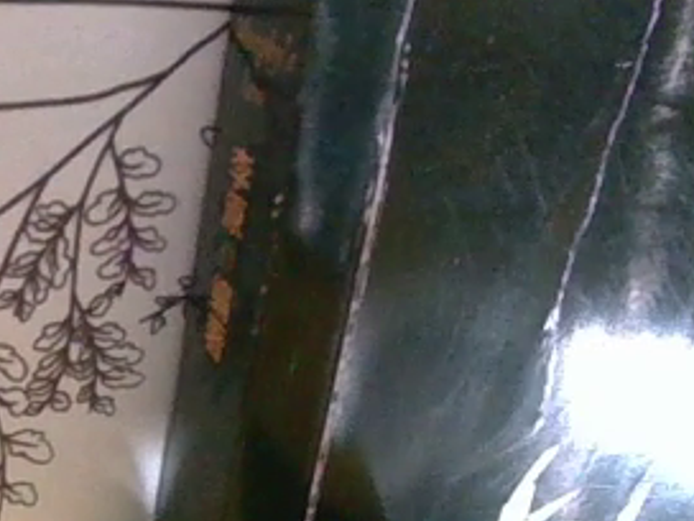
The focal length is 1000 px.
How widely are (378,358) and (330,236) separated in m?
0.01

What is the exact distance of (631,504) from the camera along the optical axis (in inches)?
3.91

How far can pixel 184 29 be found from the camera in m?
0.07

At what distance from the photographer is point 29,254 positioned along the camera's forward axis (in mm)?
75

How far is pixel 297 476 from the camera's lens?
0.08 meters

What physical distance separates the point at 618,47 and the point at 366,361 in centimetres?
3.1

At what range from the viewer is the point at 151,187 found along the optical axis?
0.08 metres

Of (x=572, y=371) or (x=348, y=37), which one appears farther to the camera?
(x=572, y=371)

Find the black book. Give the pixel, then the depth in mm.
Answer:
(646,256), 87 mm

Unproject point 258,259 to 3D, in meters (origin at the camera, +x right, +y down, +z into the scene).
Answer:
(-0.007, 0.000, 0.075)

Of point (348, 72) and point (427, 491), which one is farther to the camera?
point (427, 491)

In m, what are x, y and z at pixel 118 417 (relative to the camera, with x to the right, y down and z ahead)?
(-0.020, 0.014, 0.086)

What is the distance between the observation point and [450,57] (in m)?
0.07

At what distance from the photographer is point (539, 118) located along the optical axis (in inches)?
3.04

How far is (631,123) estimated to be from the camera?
80 millimetres

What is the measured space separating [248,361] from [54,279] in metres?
0.02

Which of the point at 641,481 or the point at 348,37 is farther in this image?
the point at 641,481
